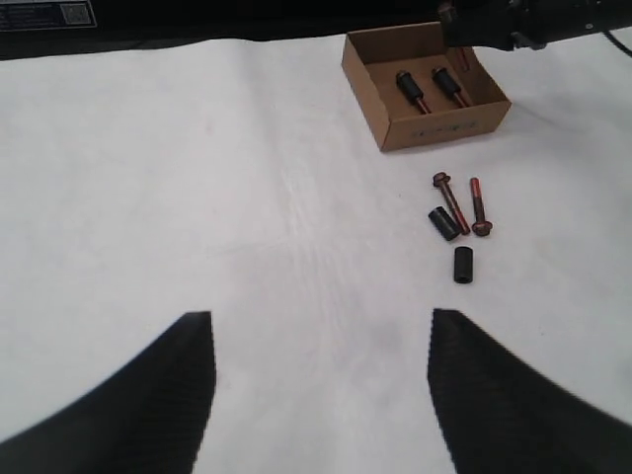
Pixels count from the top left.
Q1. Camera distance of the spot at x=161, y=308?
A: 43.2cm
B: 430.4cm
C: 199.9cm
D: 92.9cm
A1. A

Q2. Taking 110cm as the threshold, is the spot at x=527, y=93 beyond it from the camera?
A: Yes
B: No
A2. B

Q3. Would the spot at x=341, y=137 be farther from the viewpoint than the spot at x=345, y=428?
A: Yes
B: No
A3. A

